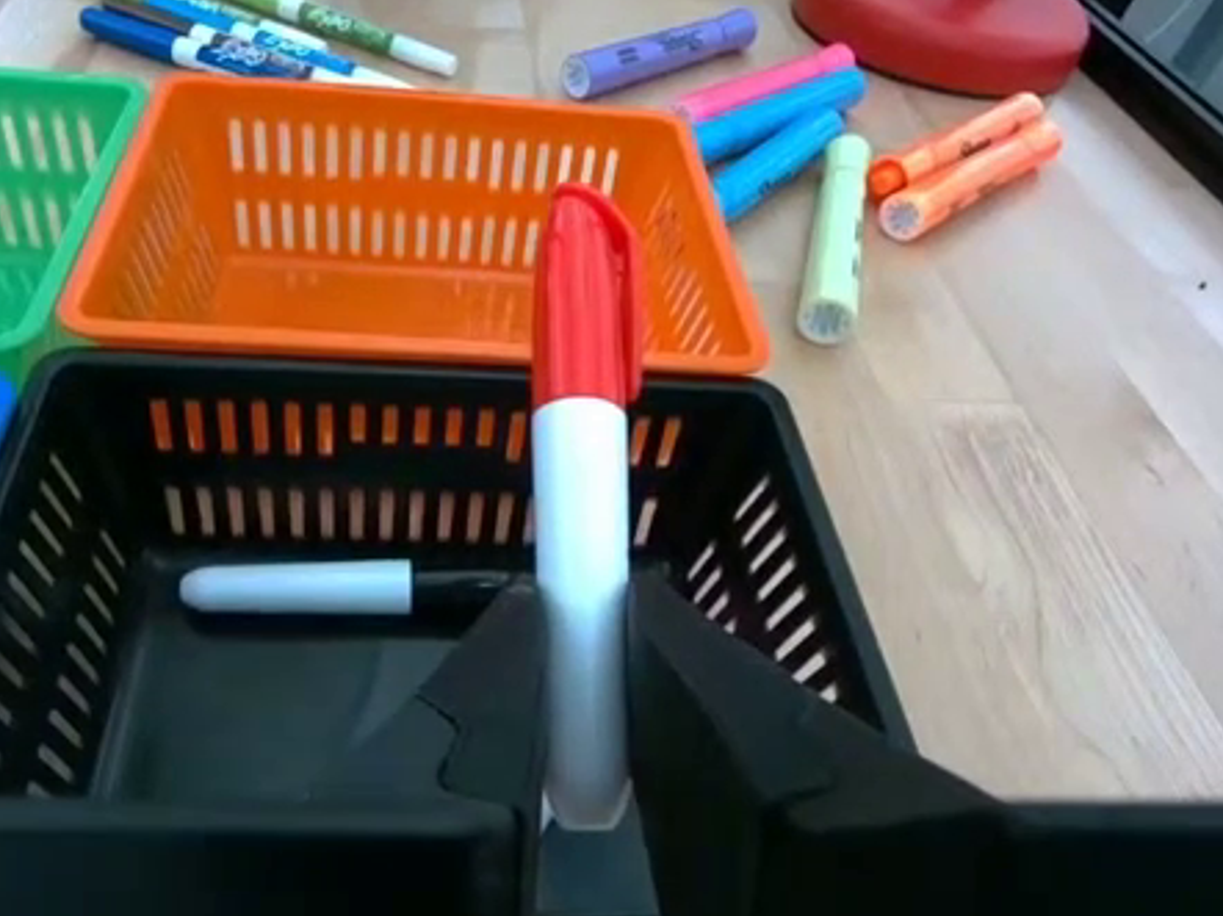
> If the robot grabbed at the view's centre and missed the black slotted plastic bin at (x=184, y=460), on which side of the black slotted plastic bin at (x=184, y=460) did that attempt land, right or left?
right
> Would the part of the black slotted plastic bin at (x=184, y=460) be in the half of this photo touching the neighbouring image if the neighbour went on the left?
yes
